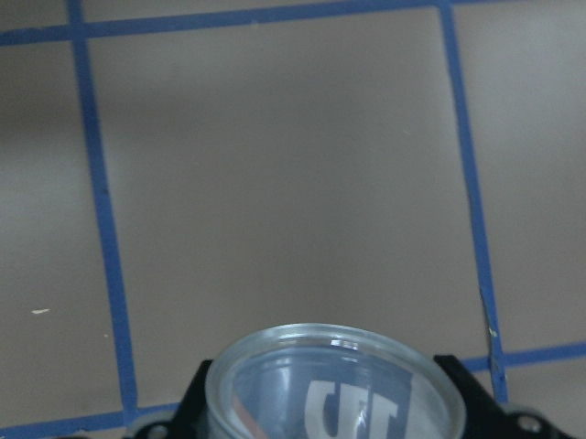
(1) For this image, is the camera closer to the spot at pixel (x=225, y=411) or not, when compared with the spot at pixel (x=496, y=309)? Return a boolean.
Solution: true
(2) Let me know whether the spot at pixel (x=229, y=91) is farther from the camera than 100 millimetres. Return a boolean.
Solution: true
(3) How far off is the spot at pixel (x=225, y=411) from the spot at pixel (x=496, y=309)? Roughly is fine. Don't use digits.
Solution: two hundred twenty-four millimetres
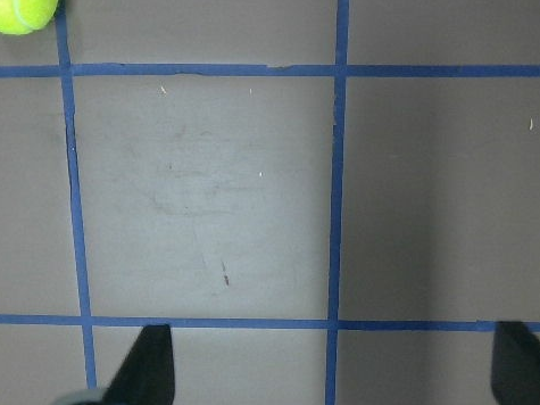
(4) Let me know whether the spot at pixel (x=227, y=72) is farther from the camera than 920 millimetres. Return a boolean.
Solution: false
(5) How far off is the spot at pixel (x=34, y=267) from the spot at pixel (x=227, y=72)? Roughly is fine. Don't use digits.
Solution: two hundred sixty-two millimetres
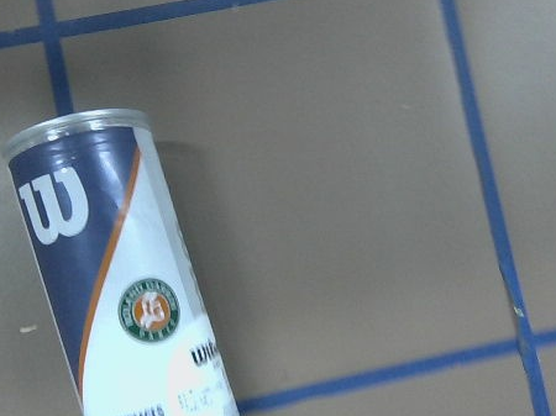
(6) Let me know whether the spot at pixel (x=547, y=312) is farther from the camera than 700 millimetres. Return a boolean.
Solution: false
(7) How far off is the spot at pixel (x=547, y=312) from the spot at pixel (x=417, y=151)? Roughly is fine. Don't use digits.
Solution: one hundred twenty-eight millimetres
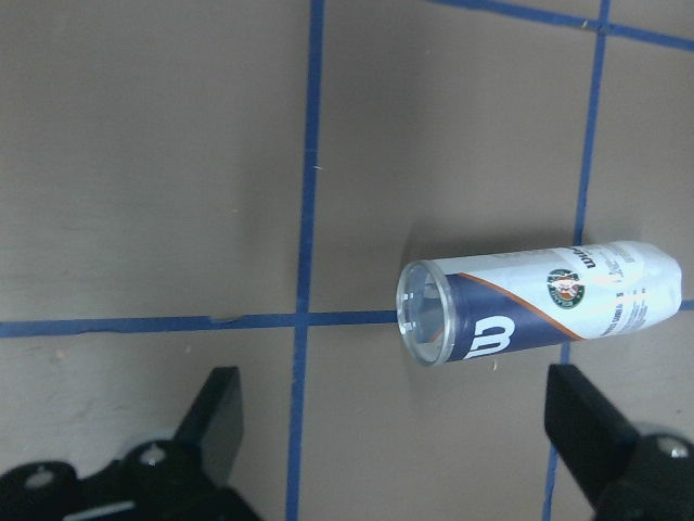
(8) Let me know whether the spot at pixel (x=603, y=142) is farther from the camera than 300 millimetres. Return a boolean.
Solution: true
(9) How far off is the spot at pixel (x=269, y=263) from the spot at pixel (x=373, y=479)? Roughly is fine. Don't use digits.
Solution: one hundred ninety-five millimetres
